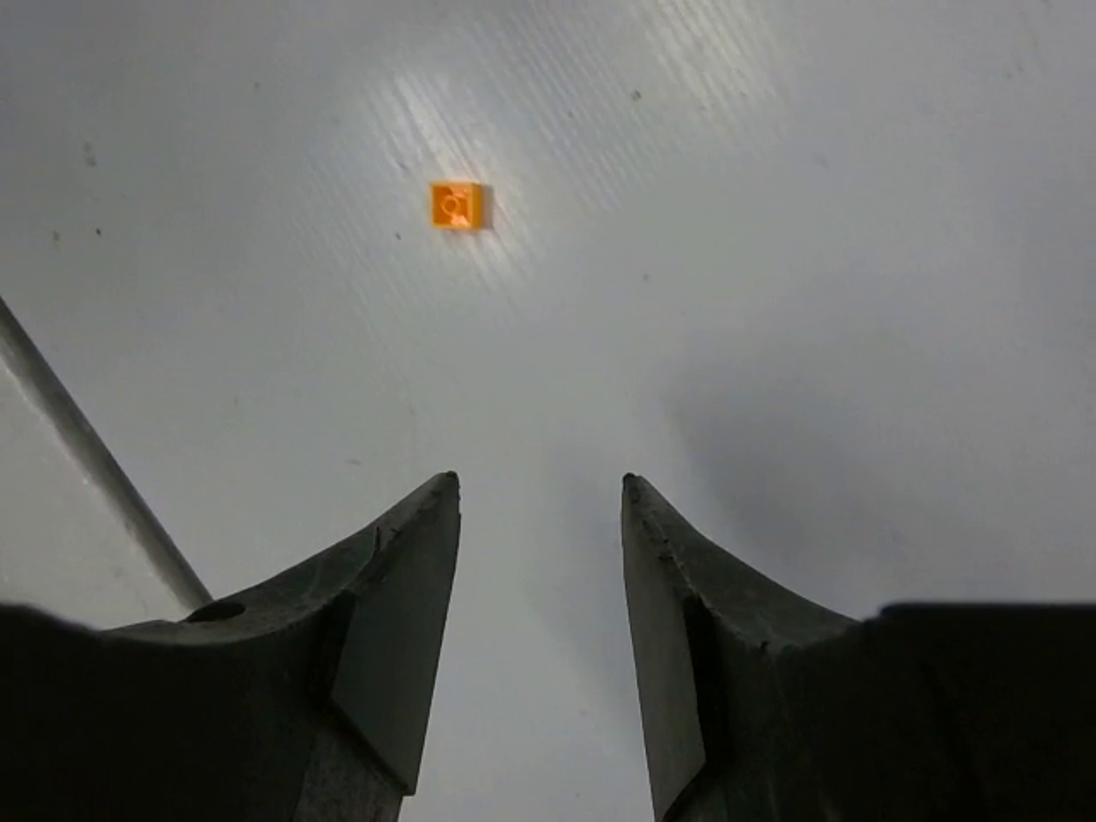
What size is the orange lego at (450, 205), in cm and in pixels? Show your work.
True size ≈ 1.9 cm
Endpoints: (430, 205), (482, 205)
Apparent size = 482 - 430 = 52 px
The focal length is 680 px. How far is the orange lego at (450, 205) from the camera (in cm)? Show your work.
Distance from the camera = focal length × true size / apparent size = 680 × 1.9 / 52 = 24.8 cm
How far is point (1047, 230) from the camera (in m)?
0.206
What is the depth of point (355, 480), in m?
0.284
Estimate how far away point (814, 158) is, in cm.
21.5
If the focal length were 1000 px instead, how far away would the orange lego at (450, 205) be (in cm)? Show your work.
Distance from the camera = focal length × true size / apparent size = 1000 × 1.9 / 52 = 36.5 cm
